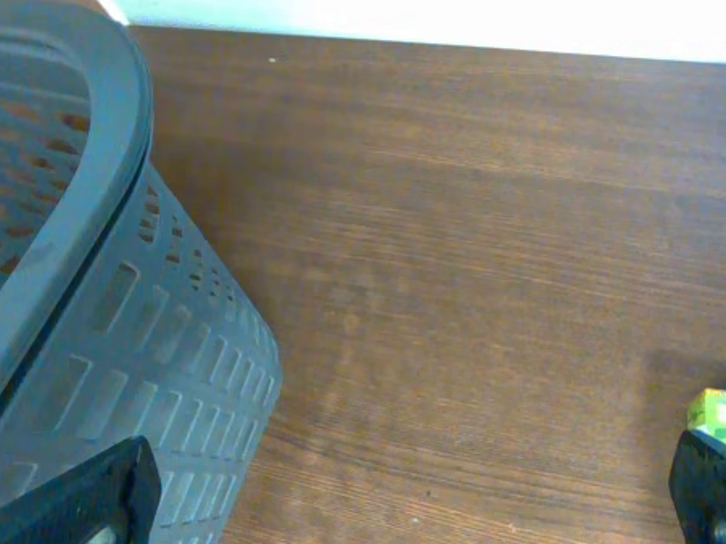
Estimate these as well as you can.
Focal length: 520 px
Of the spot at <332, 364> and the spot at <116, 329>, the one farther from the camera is the spot at <332, 364>.
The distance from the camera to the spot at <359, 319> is 43.5 cm.
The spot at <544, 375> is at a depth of 38.1 cm.
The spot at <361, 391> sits 40.9 cm from the camera.
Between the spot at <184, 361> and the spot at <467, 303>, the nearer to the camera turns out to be the spot at <184, 361>.
